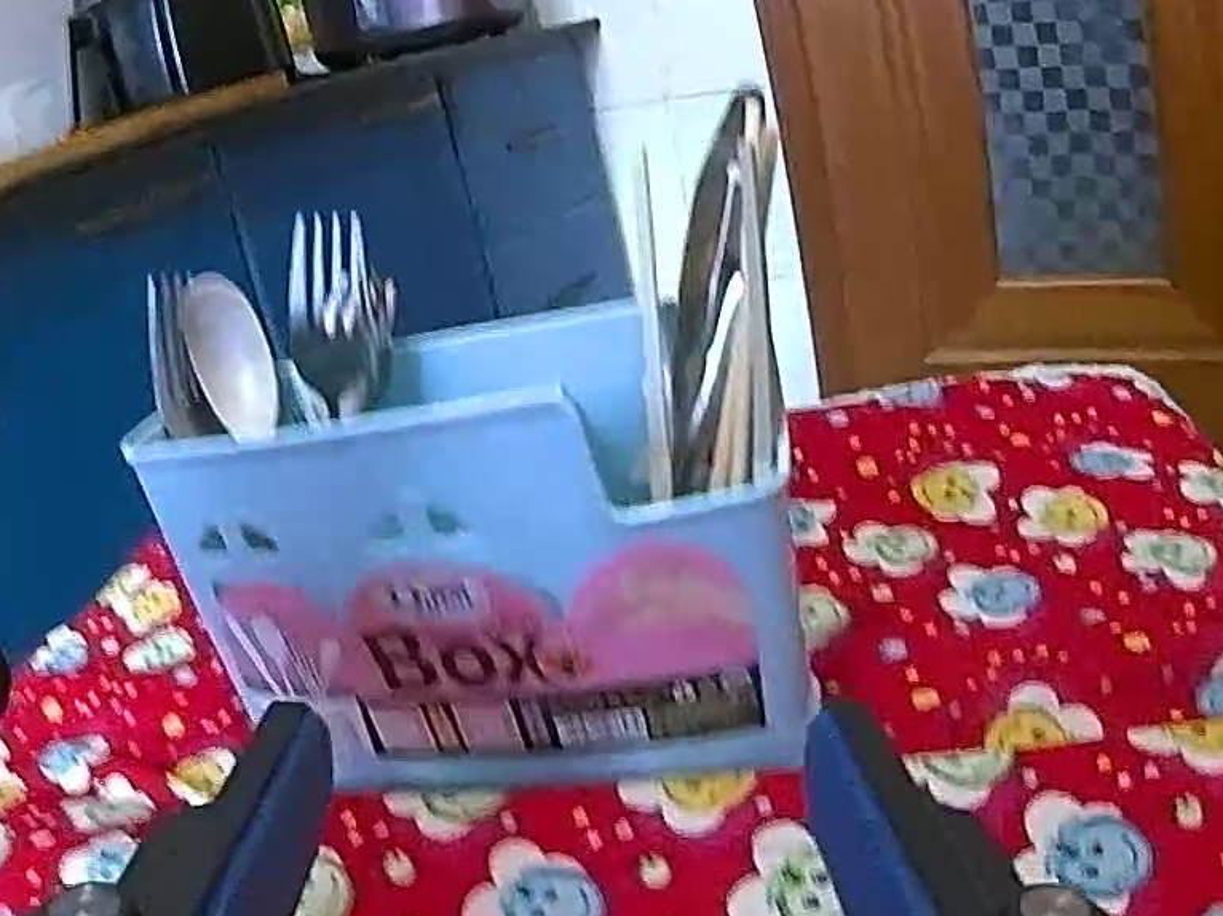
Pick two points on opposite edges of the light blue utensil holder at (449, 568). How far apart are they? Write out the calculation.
Real size ≈ 14.3 cm
Opposite edges: (439, 332), (495, 787)
Apparent size = √((495 − 439)² + (787 − 332)²) = 458 px
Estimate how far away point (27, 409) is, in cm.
68.0
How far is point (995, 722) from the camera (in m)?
0.28
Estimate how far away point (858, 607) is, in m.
0.36
